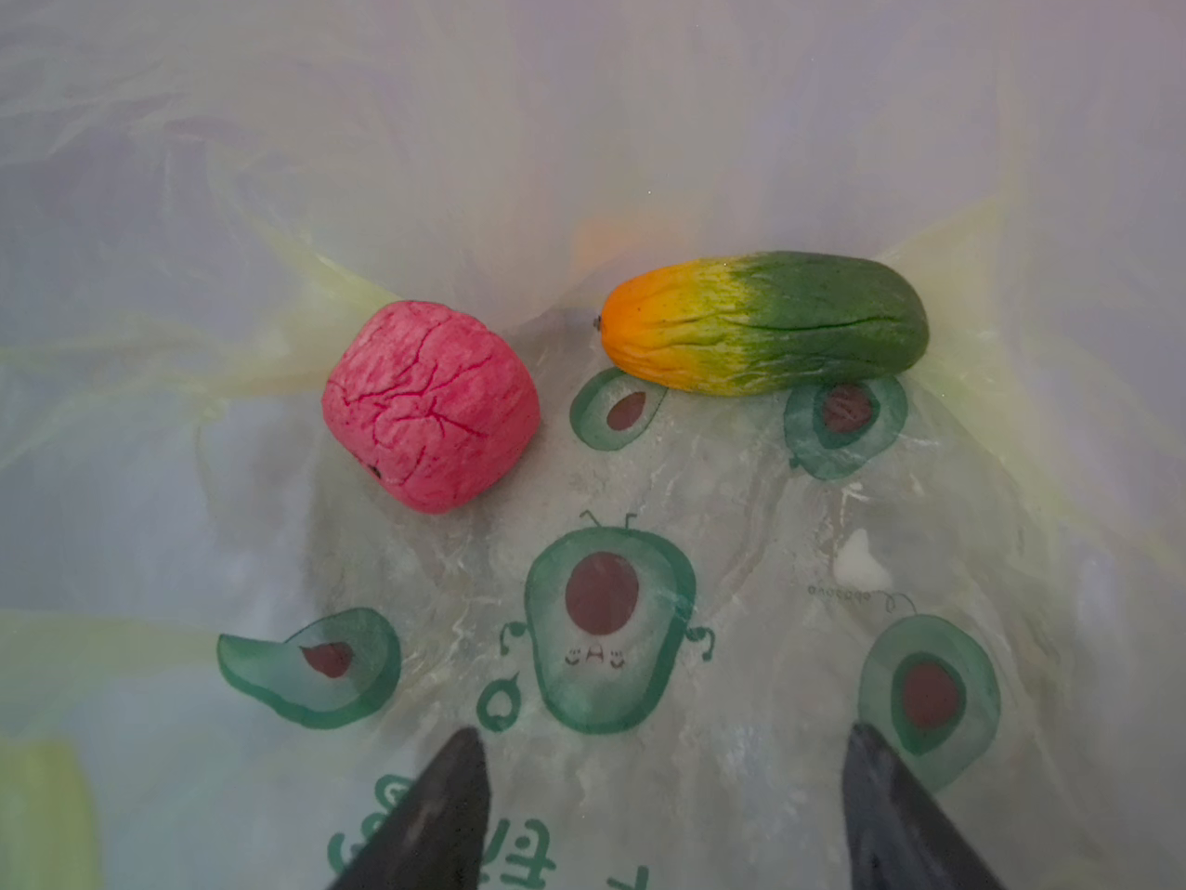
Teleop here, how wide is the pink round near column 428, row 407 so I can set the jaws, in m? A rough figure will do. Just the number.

0.07

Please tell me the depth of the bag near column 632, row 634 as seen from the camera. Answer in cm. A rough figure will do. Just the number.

21

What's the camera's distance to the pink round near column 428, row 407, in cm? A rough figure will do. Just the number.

20

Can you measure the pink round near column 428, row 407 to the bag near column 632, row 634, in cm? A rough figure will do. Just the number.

10

